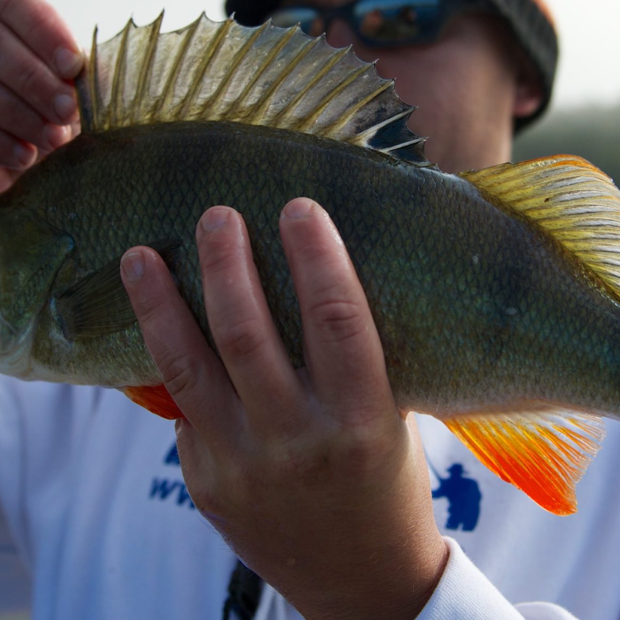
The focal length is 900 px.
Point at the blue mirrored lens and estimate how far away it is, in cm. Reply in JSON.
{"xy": [399, 16], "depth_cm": 60.4}
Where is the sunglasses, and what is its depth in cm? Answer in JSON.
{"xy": [386, 16], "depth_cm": 60.4}
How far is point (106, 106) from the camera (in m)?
0.413
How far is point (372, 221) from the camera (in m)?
0.366
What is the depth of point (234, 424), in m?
0.367
